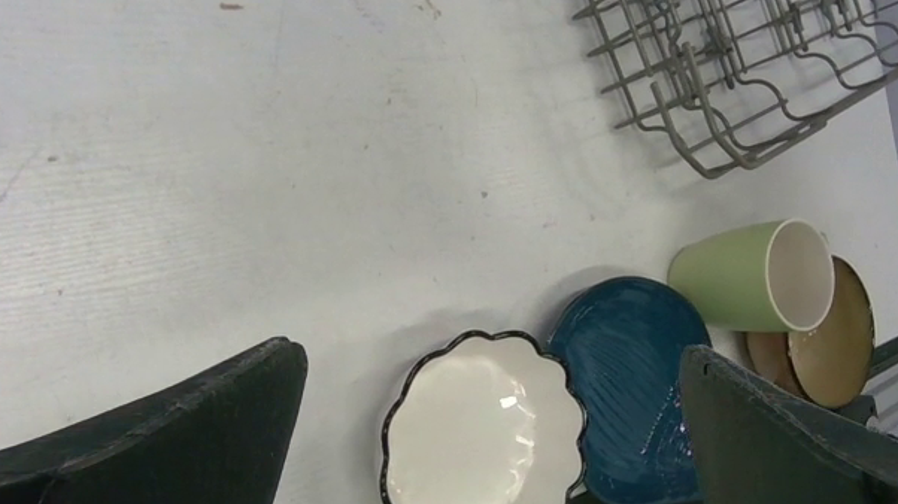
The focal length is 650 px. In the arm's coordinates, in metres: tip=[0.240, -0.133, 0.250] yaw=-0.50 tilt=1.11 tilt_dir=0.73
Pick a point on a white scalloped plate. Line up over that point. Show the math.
White scalloped plate: at (479, 449)
Going straight down, the gripper lands at: (255, 357)
Error right in the picture ~ 0.144 m
Error up in the picture ~ -0.058 m
Picture right, in the arm's axes = (cos(yaw), sin(yaw)) = (cos(-0.50), sin(-0.50)) = (0.878, -0.479)
Picture up, in the arm's axes = (-sin(yaw), cos(yaw)) = (0.479, 0.878)
Move = error right * picture right + error up * picture up = 0.144 * (0.878, -0.479) + (-0.058) * (0.479, 0.878) = (0.099, -0.120) m
Goal = tip + move = (0.240, -0.133) + (0.099, -0.120) = (0.339, -0.253) m
Distance to move = sqrt(0.099**2 + (-0.120)**2) = 0.156 m
Lined up before moving (within 0.02 m)? 0.156 >= 0.02, so no
